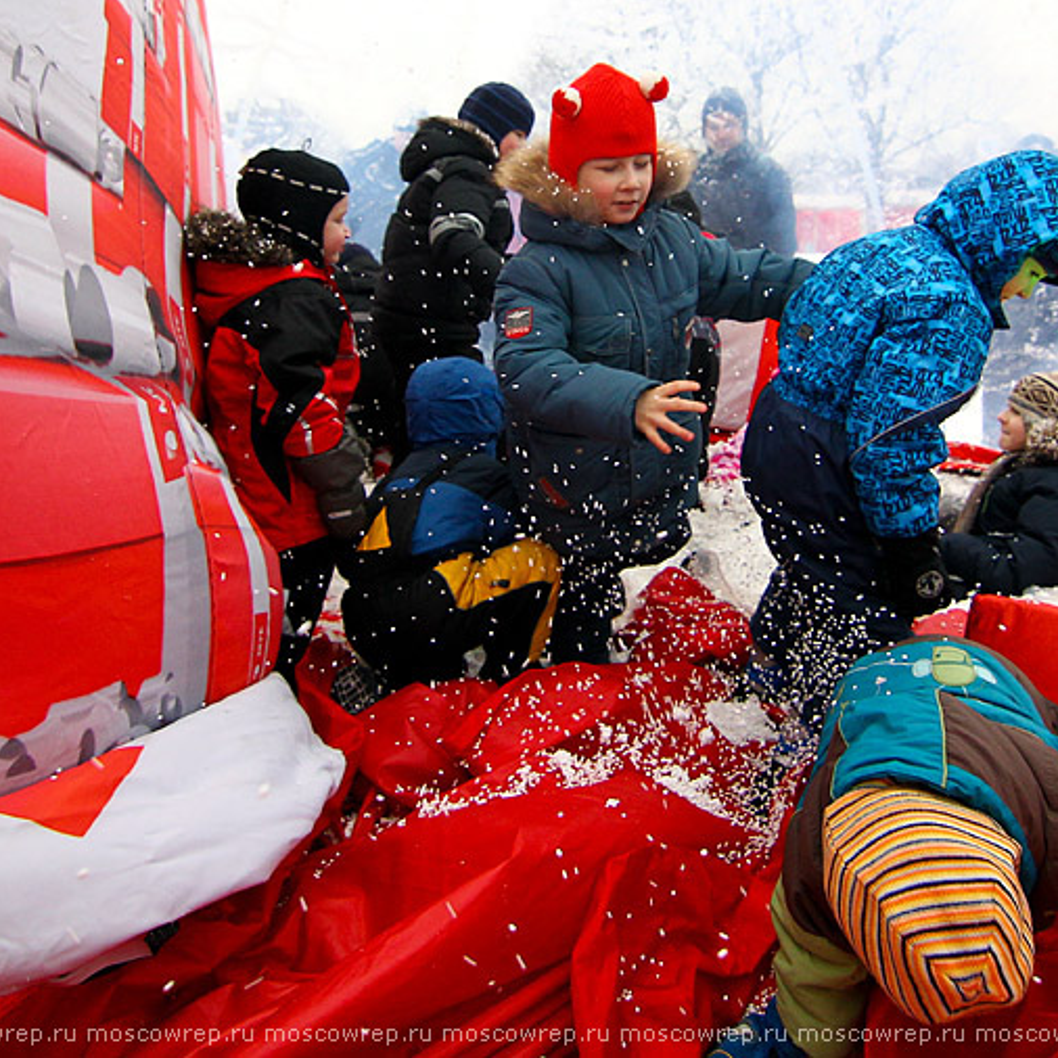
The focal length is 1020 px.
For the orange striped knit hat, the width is 0.2 m.
